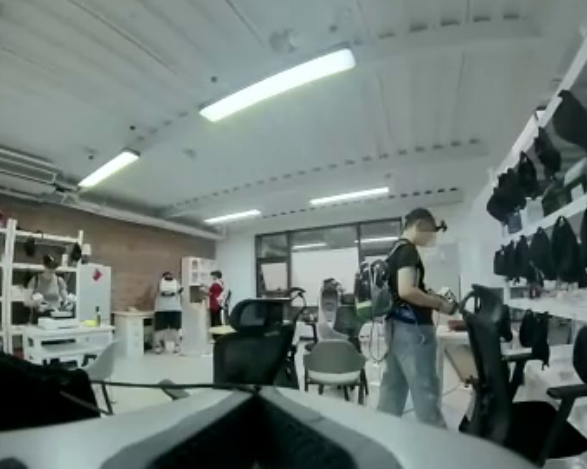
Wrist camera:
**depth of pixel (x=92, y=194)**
It's roughly 3.70 m from the lens.

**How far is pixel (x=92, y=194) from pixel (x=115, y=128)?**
About 2.01 m, straight-line.

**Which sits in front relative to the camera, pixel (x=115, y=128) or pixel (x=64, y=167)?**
I'd say pixel (x=115, y=128).

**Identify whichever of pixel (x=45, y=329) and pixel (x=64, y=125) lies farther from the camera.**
It's pixel (x=64, y=125).

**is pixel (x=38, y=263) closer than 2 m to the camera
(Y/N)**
N

